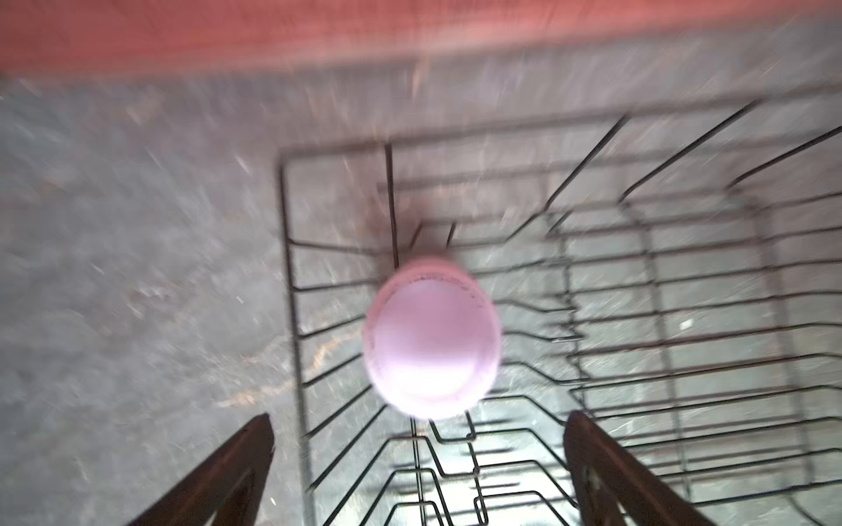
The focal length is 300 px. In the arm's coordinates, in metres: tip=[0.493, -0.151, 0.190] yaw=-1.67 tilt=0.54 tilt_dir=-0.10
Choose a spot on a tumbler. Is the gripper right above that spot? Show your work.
Tumbler: at (431, 345)
Spot straight below the gripper: (418, 391)
Gap right in the picture ≈ 0.005 m
Gap up in the picture ≈ 0.019 m
Picture right, in the arm's axes = (cos(yaw), sin(yaw)) = (cos(-1.67), sin(-1.67)) = (-0.099, -0.995)
Picture up, in the arm's axes = (-sin(yaw), cos(yaw)) = (0.995, -0.099)
Move = gap right × picture right + gap up × picture up = 0.005 × (-0.099, -0.995) + 0.019 × (0.995, -0.099) = (0.018, -0.007) m
New position = tip + move = (0.493, -0.151) + (0.018, -0.007) = (0.511, -0.158) m
Length of the move = √(0.018² + (-0.007)²) = 0.019 m
Lined up (within 0.02 m)? 0.019 < 0.02, so yes
